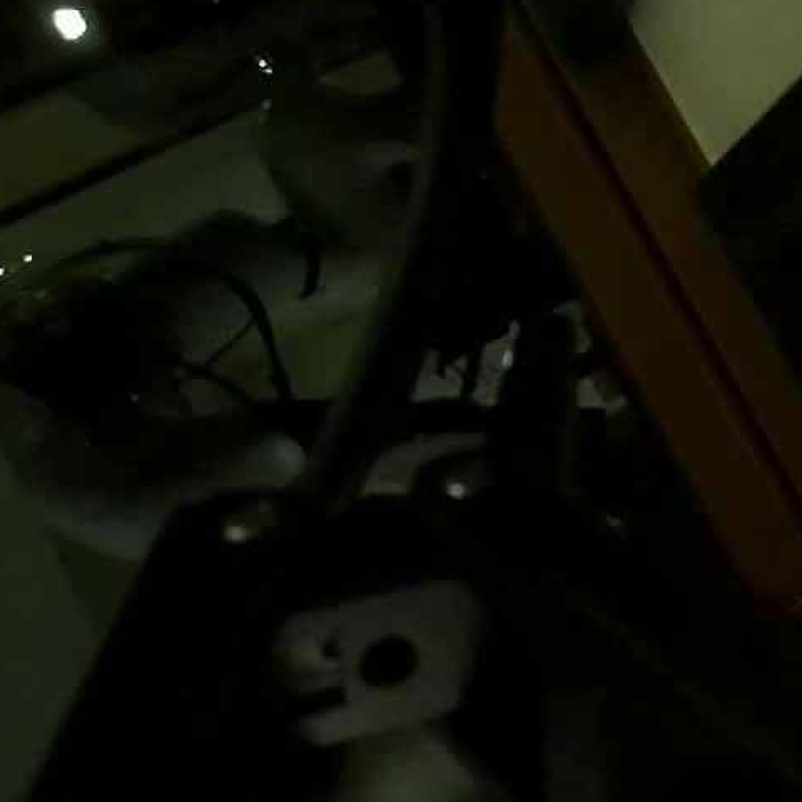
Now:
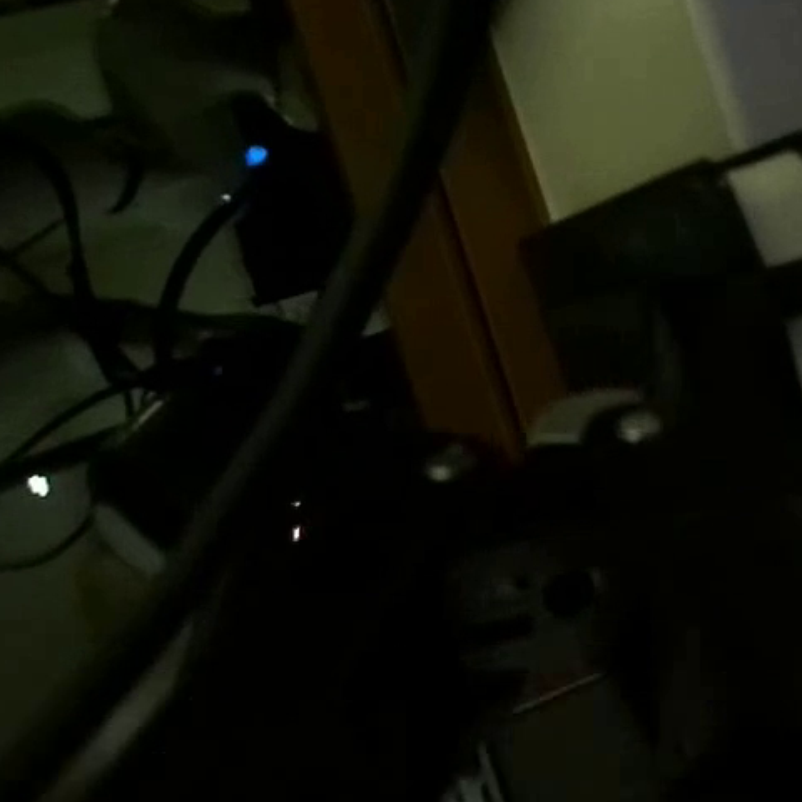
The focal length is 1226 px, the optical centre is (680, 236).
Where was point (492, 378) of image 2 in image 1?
[690, 327]
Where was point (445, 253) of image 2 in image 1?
[626, 223]
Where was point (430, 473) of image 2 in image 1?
on the gripper
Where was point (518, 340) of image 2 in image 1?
[707, 286]
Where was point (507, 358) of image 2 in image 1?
[700, 305]
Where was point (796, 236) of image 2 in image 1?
out of view
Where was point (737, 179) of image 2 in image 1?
out of view
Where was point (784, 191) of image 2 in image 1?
out of view
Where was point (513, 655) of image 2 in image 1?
on the gripper
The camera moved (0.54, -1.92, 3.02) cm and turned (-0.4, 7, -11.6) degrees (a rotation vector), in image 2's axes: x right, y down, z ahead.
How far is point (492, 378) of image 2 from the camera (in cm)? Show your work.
Match in image 1: (690, 327)
Lens distortion: small
Without the rotation = (690, 327) rotated by (0.4, -7, 11.6) degrees = (523, 304)
Shift in y = 304 - 378 = -74 px
Pixels from centre = 304 - 236 = 68 px
Depth = (focal length * move down - pixels from centre * move ahead) / shift = (1226 * (-1.92) - 68 * 3.02) / (-74) = (-2353.92 - 205.36) / (-74) = -2559.28 / (-74) = 34.6 cm
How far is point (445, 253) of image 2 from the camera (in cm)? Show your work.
Match in image 1: (626, 223)
Lens distortion: small
Without the rotation = (626, 223) rotated by (0.4, -7, 11.6) degrees = (480, 188)
Shift in y = 188 - 253 = -65 px
Pixels from centre = 188 - 236 = -48 px
Depth = (focal length * move down - pixels from centre * move ahead) / shift = (1226 * (-1.92) - (-48) * 3.02) / (-65) = (-2353.92 - (-144.96)) / (-65) = -2208.96 / (-65) = 34.0 cm
